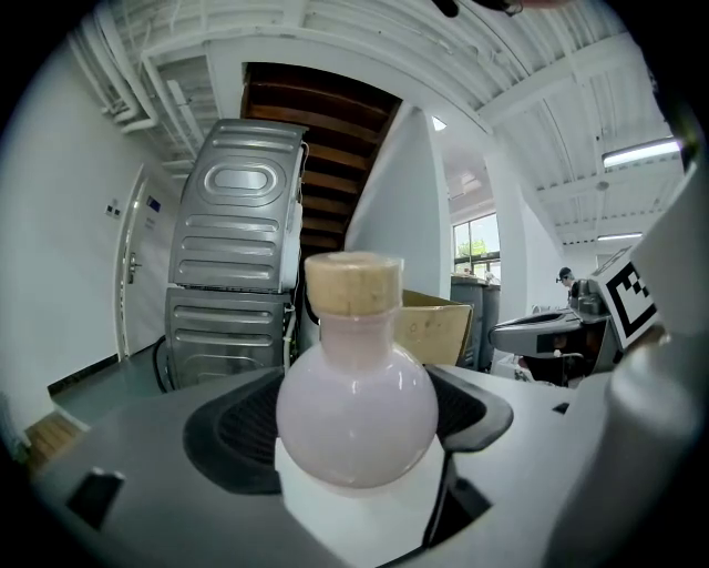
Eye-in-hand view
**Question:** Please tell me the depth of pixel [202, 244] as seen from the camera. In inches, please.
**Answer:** Pixel [202, 244] sits about 19.7 inches away.

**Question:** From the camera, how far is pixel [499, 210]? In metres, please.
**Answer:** Somewhere near 1.176 metres.

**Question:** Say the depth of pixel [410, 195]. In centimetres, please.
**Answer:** The camera is 112.1 centimetres from pixel [410, 195].

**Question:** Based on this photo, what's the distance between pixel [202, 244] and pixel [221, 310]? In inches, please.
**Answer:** Close to 10.4 inches.

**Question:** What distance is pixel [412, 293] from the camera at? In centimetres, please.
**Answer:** Roughly 100.4 centimetres from the viewpoint.

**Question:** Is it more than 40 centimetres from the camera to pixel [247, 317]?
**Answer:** Yep.

